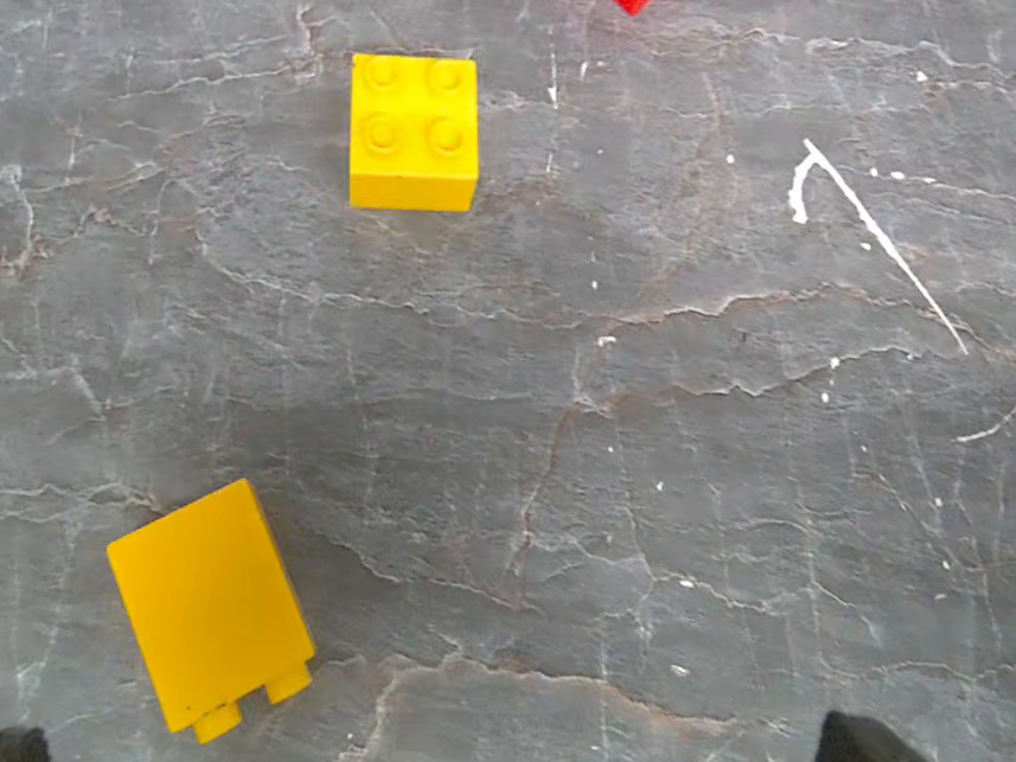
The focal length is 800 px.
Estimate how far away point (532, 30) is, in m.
0.232
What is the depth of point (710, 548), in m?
0.196
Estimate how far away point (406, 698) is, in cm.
17.9
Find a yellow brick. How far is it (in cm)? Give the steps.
Position in the image: (408, 97)
Edges: (351, 131), (477, 134)
Size in the image = sqrt((477 - 351)^2 + (134 - 131)^2) = 126 px
Physical size ≈ 3.1 cm
Distance from the camera = focal length * physical size / size in the image = 800 * 3.1 / 126 = 19.7 cm
